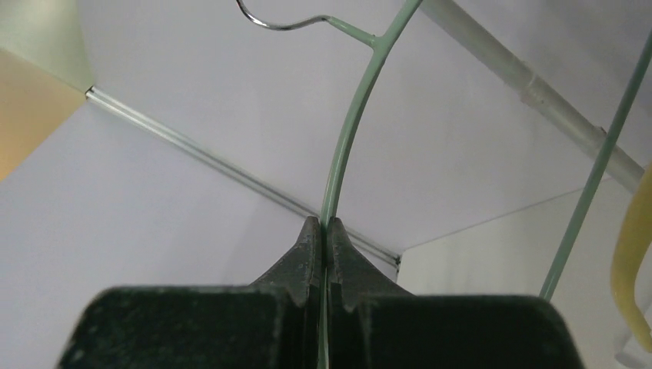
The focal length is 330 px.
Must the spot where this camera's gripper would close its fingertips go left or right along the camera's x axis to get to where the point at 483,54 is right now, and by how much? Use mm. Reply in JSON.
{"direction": "right", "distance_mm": 126}

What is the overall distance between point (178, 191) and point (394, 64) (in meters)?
0.607

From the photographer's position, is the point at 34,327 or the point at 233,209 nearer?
the point at 34,327

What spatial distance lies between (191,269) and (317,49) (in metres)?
0.574

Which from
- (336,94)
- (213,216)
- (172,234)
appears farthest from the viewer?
(213,216)

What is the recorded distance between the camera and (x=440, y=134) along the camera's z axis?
23.04 inches

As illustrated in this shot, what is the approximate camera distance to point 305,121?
0.661m

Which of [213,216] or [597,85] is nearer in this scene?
[597,85]

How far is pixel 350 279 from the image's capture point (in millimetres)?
81

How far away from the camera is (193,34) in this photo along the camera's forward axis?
0.570 metres

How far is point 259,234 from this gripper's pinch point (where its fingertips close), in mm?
768

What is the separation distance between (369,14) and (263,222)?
0.608 m

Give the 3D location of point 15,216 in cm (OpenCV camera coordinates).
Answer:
(-62.7, 6.3, 65.7)

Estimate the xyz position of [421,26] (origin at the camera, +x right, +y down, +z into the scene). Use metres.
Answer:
(0.126, -0.215, 0.447)

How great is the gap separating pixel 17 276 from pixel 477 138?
89.2 cm

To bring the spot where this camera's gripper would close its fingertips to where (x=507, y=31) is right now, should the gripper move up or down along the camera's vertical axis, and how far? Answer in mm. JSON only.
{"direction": "up", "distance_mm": 212}

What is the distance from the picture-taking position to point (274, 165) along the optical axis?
2.697 feet

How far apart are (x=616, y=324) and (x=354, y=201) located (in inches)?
21.13

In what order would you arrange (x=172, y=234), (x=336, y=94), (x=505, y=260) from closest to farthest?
(x=336, y=94)
(x=505, y=260)
(x=172, y=234)

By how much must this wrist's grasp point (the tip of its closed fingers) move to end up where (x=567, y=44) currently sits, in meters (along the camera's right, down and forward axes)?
(0.299, -0.192, 0.259)

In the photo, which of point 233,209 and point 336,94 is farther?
point 233,209

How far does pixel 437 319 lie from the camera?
0.103 feet

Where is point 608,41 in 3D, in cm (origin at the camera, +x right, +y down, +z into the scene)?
(33.6, -17.3, 39.4)

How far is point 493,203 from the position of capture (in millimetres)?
690

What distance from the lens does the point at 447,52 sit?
1.522 ft

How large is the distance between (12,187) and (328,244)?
856 mm

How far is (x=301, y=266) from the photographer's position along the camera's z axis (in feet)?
0.294
